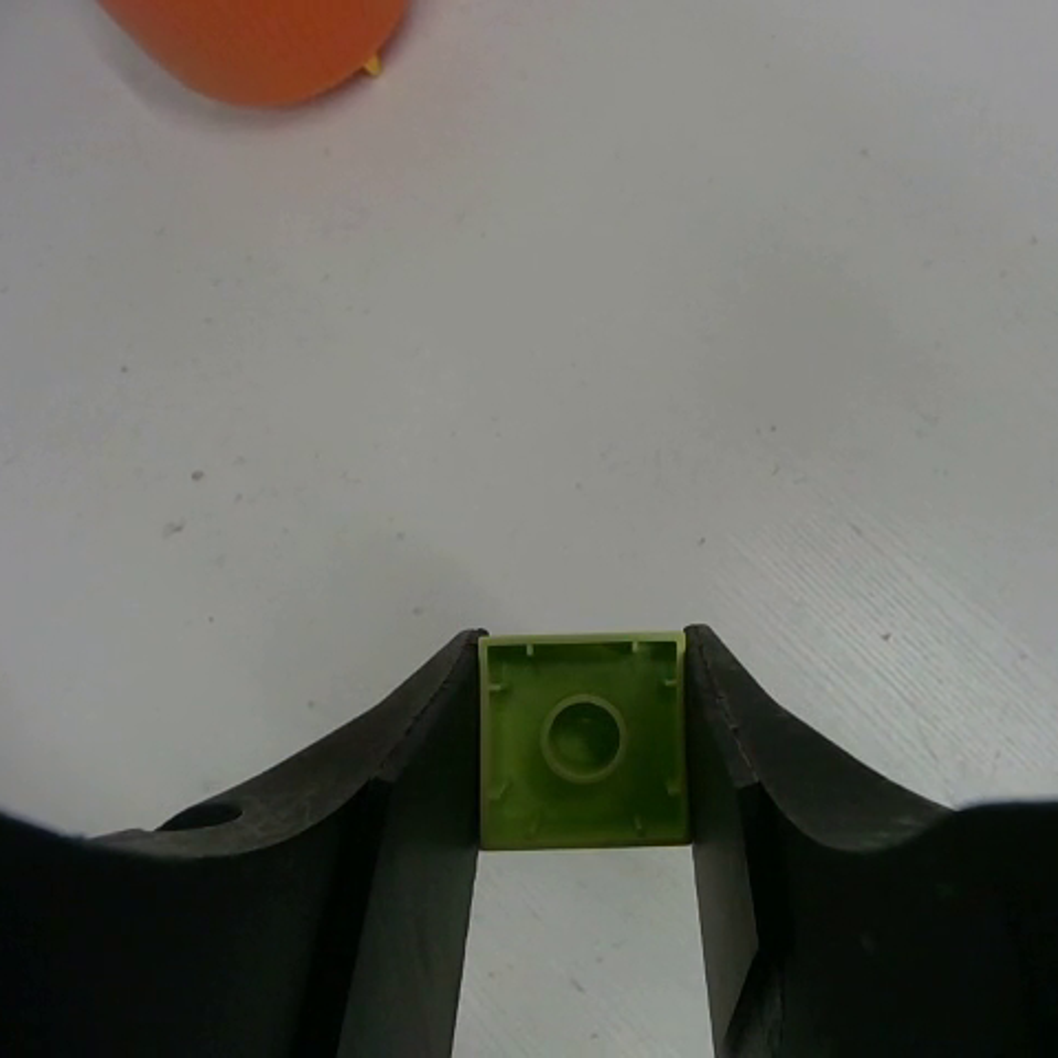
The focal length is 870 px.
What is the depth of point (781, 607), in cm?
37.3
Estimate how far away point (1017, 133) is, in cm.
39.4
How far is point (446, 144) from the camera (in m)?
0.43
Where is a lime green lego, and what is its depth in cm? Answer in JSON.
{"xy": [583, 710], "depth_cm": 13.0}
